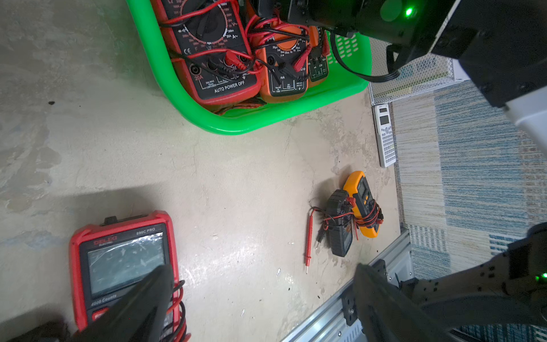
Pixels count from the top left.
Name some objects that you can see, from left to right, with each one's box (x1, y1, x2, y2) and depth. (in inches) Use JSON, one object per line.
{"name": "red digital multimeter", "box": [70, 211, 179, 331], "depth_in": 6.6}
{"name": "green plastic basket", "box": [127, 0, 372, 135], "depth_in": 13.6}
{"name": "red digital multimeter", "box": [151, 0, 260, 112], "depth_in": 7.6}
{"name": "black digital multimeter", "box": [325, 190, 353, 257], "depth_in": 14.3}
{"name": "orange digital multimeter", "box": [343, 171, 383, 238], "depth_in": 16.6}
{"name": "white remote control", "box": [374, 104, 396, 168], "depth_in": 21.9}
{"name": "blue white patchwork rug", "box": [392, 81, 547, 342], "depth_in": 20.4}

